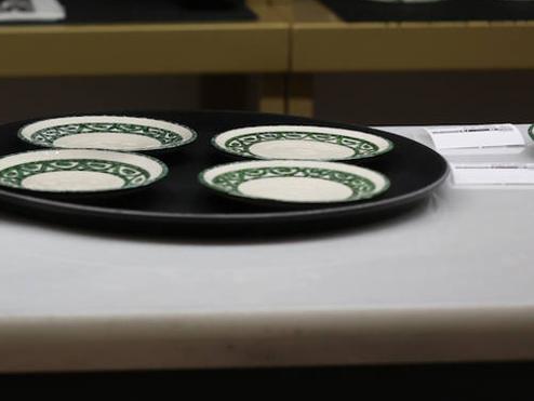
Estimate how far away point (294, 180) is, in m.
2.79
